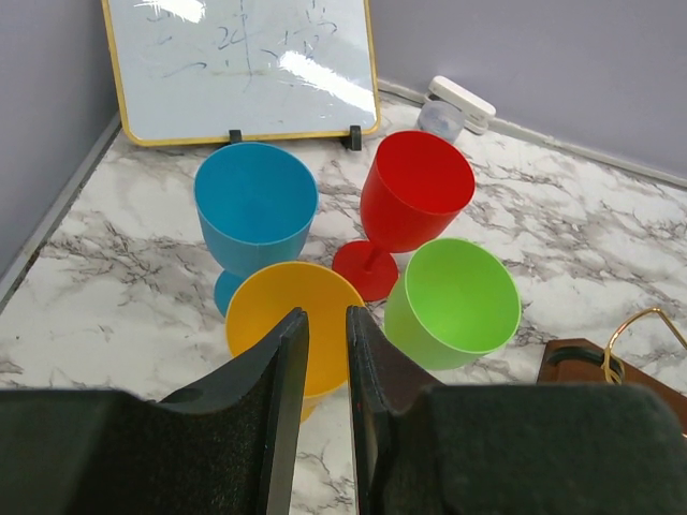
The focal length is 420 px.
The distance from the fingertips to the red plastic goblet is 24.3 cm.
